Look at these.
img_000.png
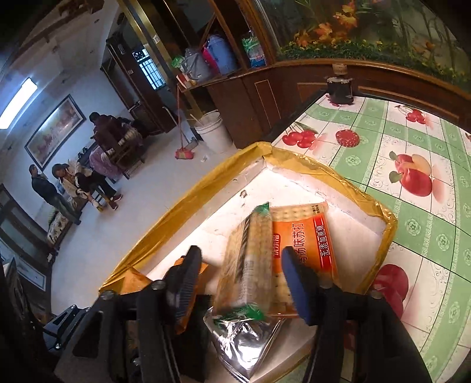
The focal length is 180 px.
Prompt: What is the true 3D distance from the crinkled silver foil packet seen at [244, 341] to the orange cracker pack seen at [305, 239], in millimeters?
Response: 96 mm

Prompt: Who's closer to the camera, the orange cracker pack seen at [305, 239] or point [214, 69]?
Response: the orange cracker pack seen at [305, 239]

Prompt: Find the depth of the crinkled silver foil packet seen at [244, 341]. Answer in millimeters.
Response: 110 mm

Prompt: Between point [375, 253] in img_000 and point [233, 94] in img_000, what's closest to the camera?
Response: point [375, 253] in img_000

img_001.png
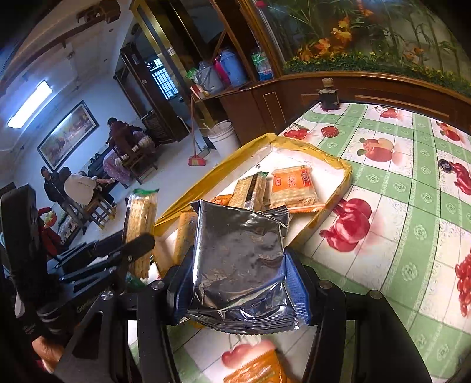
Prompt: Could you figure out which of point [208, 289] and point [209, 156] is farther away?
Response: point [209, 156]

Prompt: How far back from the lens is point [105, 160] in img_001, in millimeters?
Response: 2501 mm

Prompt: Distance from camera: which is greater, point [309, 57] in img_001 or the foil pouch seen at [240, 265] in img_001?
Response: point [309, 57] in img_001

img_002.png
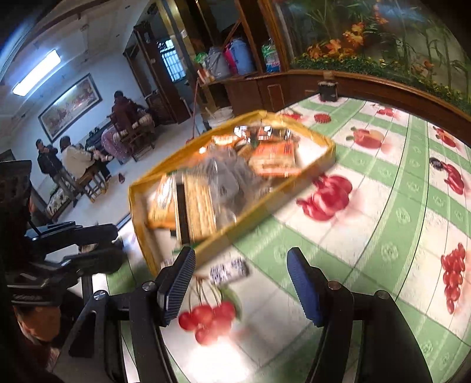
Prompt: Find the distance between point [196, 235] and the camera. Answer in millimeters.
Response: 192 mm

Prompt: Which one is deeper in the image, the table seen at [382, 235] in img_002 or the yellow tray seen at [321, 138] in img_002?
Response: the yellow tray

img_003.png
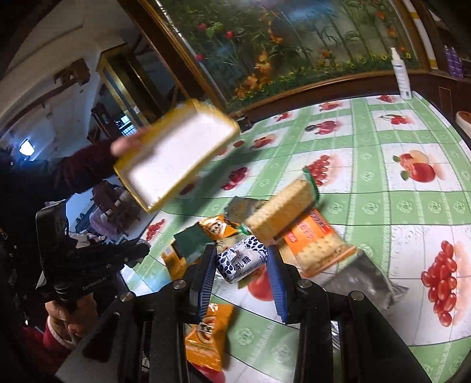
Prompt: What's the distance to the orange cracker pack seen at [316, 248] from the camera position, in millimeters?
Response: 180 mm

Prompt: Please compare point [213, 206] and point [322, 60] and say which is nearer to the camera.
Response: point [213, 206]

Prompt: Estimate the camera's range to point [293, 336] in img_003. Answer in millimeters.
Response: 137 mm

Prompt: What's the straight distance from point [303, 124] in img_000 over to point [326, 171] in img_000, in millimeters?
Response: 174 mm

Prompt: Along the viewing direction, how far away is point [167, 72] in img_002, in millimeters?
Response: 2600 mm

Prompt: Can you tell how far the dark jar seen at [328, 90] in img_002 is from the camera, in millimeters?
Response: 401 mm

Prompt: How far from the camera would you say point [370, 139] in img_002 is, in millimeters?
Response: 261 mm

